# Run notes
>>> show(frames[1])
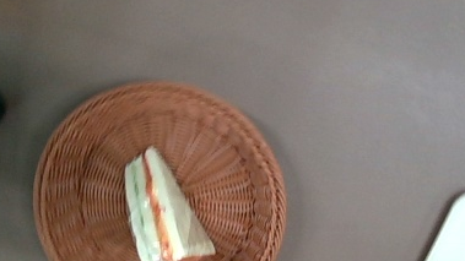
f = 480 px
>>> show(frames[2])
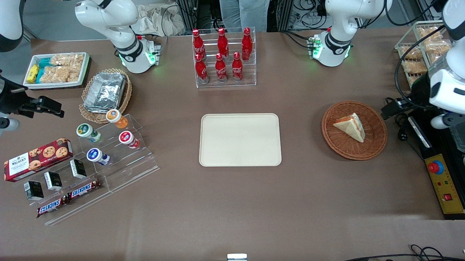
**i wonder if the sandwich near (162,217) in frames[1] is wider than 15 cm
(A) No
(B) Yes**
(A) No

